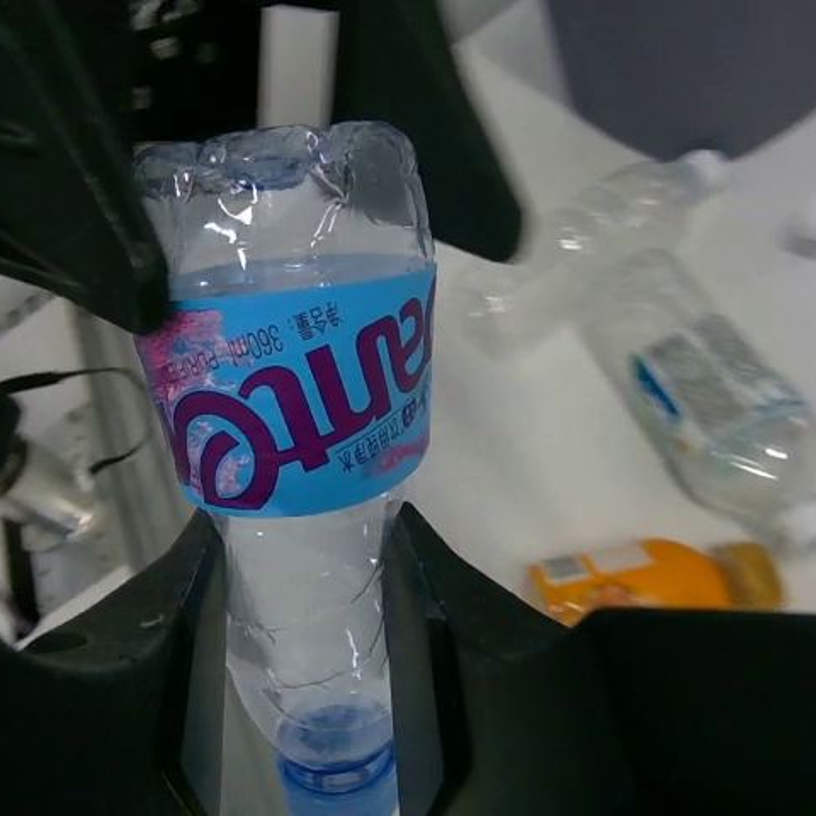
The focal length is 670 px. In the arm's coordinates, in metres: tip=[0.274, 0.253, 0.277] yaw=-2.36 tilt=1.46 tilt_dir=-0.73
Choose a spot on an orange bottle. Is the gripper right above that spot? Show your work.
Orange bottle: at (655, 570)
Spot straight below the gripper: (308, 517)
Gap right in the image ≈ 0.077 m
Gap up in the image ≈ 0.055 m, ignoring height (the point only appears below the landing spot because of the viewpoint)
Image right, in the arm's axes = (cos(yaw), sin(yaw)) = (cos(-2.36), sin(-2.36)) = (-0.710, -0.704)
Image up, in the arm's axes = (-sin(yaw), cos(yaw)) = (0.704, -0.710)
Move = gap right × image right + gap up × image up = 0.077 × (-0.710, -0.704) + 0.055 × (0.704, -0.710) = (-0.016, -0.093) m
Target = tip + move = (0.274, 0.253) + (-0.016, -0.093) = (0.258, 0.160) m
Length of the move = √((-0.016)² + (-0.093)²) = 0.094 m
Lined up (within 0.02 m)? 0.094 ≥ 0.02, so no
